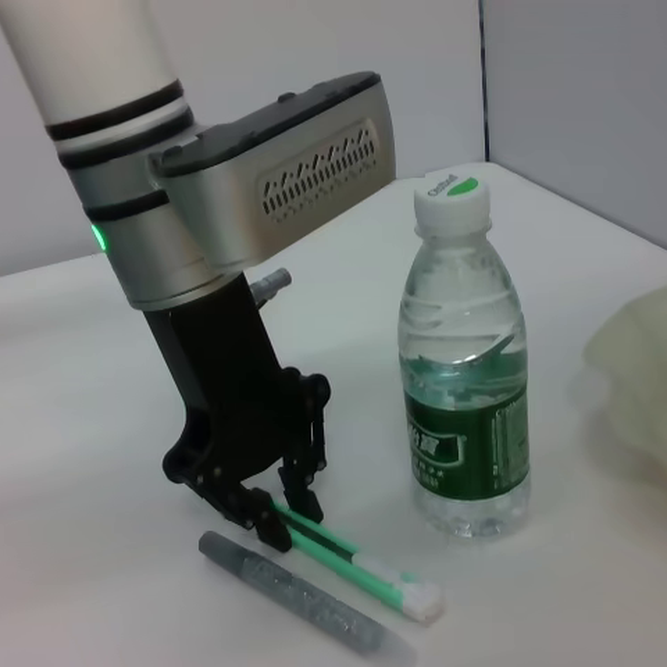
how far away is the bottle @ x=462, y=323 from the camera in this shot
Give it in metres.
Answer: The depth is 0.369 metres.
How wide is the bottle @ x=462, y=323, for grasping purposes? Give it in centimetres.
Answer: Around 5.7 centimetres across.
